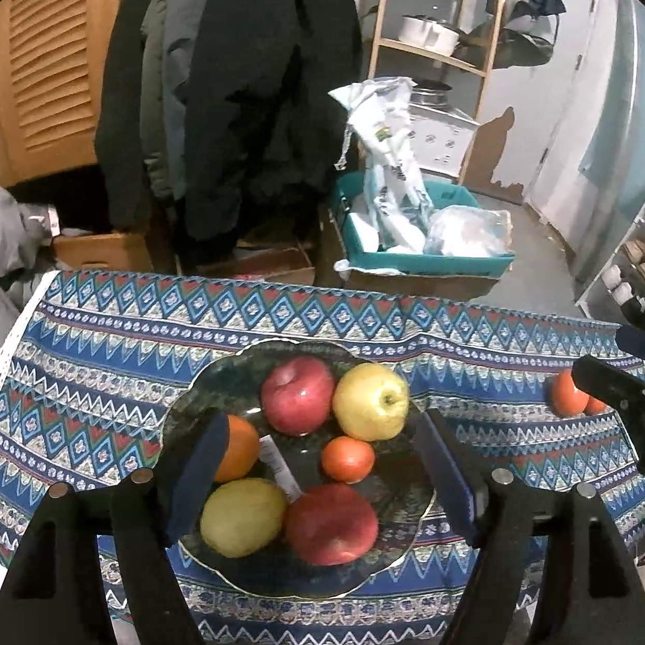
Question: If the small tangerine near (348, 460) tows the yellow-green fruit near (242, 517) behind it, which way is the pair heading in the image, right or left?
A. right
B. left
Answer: A.

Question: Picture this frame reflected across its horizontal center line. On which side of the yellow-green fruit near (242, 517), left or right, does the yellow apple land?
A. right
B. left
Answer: A.

